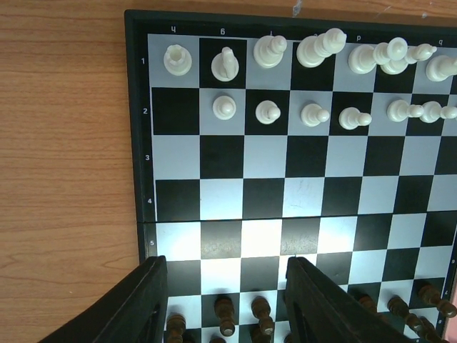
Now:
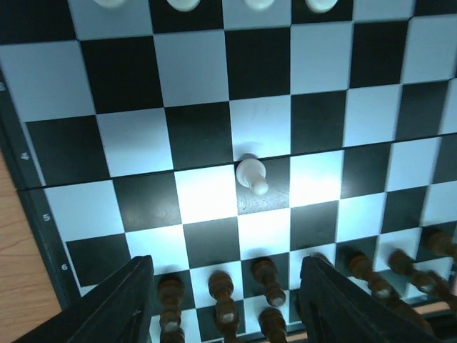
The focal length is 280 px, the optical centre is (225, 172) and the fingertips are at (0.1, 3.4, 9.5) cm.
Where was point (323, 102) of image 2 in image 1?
[346, 183]
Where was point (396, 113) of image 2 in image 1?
[395, 194]
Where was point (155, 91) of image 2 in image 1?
[239, 168]
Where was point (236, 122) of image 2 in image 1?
[287, 192]
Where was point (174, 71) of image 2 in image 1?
[253, 157]
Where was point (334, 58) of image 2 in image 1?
[354, 157]
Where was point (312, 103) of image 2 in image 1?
[338, 183]
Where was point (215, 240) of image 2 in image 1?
[261, 272]
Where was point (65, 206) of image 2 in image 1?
[166, 236]
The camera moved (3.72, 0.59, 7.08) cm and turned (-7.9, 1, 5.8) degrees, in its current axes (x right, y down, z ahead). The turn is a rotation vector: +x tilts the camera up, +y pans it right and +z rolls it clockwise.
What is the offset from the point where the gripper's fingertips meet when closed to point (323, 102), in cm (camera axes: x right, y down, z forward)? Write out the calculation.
Match in image 1: (346, 183)
Lens distortion: small
Without the rotation = (346, 183) rotated by (7.9, -1, -5.8) degrees = (340, 132)
Parallax in y = 132 - 102 = 30 px
Pixels from centre = 132 - 172 = -40 px
Depth = (focal length · move down - pixels from centre · move ahead) / parallax = (280 · 0.59 - (-40) · 7.08) / 30 = (165.2 - (-283.2)) / 30 = 448.4 / 30 = 14.9 cm
Right of the camera = (x - centre x) · depth / focal length = (323 - 225) · 14.9 / 280 = 5.2 cm
Down from the camera = (y - centre y) · depth / focal length = (102 - 172) · 14.9 / 280 = -3.7 cm
From the fingertips = (right, down, depth) - fingertips = (5.2, -3.7, 14.9) - (0.1, 3.4, 9.5) = (5.1, -7.1, 5.4) cm
Between the fingers? no
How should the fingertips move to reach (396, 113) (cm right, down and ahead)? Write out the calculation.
Match in image 1: (395, 194)
Lens distortion: small
Without the rotation = (395, 194) rotated by (7.9, -1, -5.8) degrees = (388, 138)
Parallax in y = 138 - 113 = 25 px
Pixels from centre = 138 - 172 = -34 px
Depth = (focal length · move down - pixels from centre · move ahead) / parallax = (280 · 0.59 - (-34) · 7.08) / 25 = (165.2 - (-240.72)) / 25 = 405.92 / 25 = 16.2 cm
Right of the camera = (x - centre x) · depth / focal length = (396 - 225) · 16.2 / 280 = 9.9 cm
Down from the camera = (y - centre y) · depth / focal length = (113 - 172) · 16.2 / 280 = -3.4 cm
From the fingertips = (right, down, depth) - fingertips = (9.9, -3.4, 16.2) - (0.1, 3.4, 9.5) = (9.8, -6.8, 6.7) cm
Between the fingers? no
